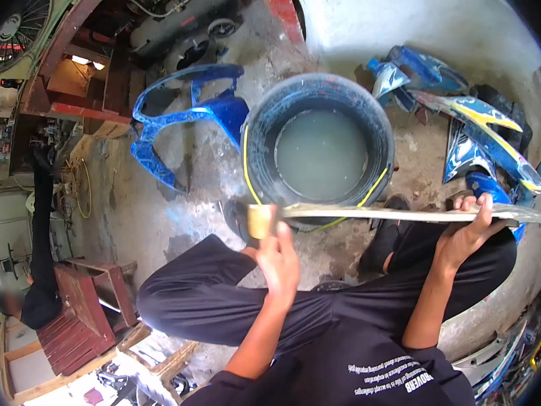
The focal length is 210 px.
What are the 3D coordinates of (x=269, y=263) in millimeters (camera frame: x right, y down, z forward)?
(-2, 97, 326)

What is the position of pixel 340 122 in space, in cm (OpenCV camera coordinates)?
(19.4, -22.3, 52.5)

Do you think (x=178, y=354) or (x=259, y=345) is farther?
(x=178, y=354)

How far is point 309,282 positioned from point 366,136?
52.3cm

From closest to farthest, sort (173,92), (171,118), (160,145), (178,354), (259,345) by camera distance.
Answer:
(259,345) < (171,118) < (178,354) < (173,92) < (160,145)

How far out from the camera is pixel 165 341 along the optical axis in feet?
3.39

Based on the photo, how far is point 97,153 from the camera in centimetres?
109.5

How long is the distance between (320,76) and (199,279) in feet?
1.68

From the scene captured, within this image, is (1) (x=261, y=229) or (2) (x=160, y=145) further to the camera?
(2) (x=160, y=145)

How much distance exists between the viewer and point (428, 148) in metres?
0.53

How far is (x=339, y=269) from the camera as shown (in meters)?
0.67

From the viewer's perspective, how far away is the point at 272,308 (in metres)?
0.32

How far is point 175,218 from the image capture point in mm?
883

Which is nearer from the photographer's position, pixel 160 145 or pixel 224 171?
pixel 224 171

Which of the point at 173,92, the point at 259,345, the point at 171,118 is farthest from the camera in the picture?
the point at 173,92

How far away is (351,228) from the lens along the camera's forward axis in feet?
2.13

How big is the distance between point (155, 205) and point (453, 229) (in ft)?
3.59

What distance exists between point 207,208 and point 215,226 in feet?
0.27

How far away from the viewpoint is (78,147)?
1.20m

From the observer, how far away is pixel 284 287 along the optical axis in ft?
1.05

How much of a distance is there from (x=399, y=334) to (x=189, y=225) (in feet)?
2.79

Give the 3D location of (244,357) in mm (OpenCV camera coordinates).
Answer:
(-43, 278, 299)

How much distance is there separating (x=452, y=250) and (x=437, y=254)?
38mm
